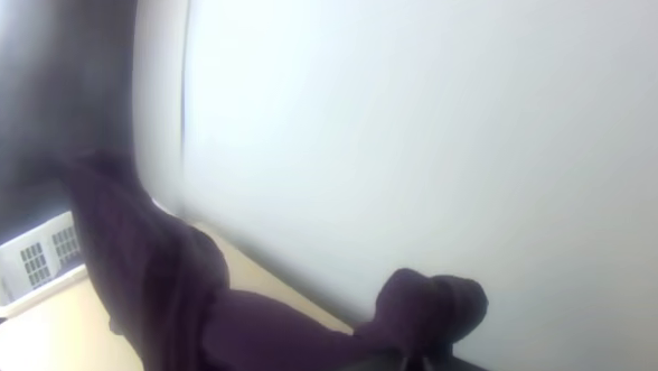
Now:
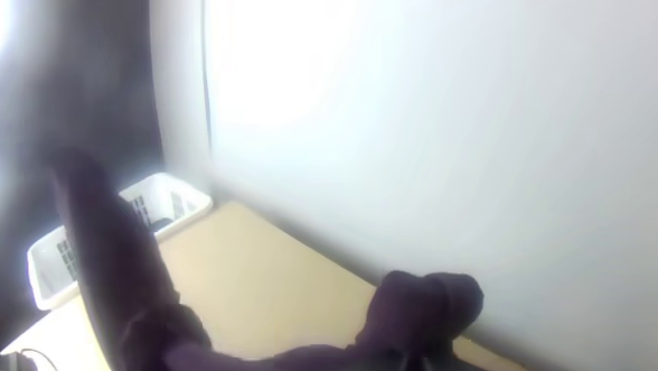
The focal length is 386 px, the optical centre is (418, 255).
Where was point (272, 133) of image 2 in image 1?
[244, 153]
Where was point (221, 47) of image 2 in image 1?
[200, 60]
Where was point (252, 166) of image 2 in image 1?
[221, 186]
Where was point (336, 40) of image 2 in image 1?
[316, 58]
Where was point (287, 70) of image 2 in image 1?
[263, 86]
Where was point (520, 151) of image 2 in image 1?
[501, 180]
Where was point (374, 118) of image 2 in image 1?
[349, 140]
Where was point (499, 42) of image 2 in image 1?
[485, 64]
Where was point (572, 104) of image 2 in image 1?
[558, 131]
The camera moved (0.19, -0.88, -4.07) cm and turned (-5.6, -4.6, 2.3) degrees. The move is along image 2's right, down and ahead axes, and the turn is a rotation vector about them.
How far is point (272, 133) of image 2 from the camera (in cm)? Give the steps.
Match in image 1: (244, 153)
Lens distortion: too large to triangulate
Depth: about 92.4 cm
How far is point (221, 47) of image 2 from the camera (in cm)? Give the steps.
Match in image 1: (200, 60)
Lens distortion: too large to triangulate
Depth: about 90.2 cm
